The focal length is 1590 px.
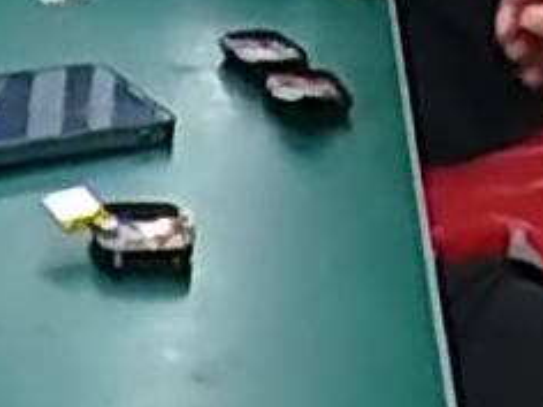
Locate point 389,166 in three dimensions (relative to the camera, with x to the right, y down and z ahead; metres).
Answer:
(0.051, -0.016, 0.691)

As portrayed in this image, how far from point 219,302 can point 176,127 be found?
158 millimetres

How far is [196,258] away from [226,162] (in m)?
0.09

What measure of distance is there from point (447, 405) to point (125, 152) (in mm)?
222

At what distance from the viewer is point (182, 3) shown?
0.89m

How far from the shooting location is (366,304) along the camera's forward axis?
1.909 ft

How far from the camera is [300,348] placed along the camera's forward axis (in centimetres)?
55.1

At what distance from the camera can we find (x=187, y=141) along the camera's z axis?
705 mm

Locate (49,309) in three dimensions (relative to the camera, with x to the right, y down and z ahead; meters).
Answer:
(-0.082, 0.039, 0.581)

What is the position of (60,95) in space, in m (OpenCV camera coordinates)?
(-0.098, -0.050, 0.731)

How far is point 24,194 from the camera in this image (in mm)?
644

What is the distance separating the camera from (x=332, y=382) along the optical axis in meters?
0.53

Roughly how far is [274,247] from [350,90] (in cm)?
16.7

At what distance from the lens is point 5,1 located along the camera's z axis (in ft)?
2.85

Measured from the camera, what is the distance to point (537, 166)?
4.989ft

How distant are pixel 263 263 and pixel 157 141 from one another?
12.3 centimetres

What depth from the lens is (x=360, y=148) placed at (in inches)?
27.81
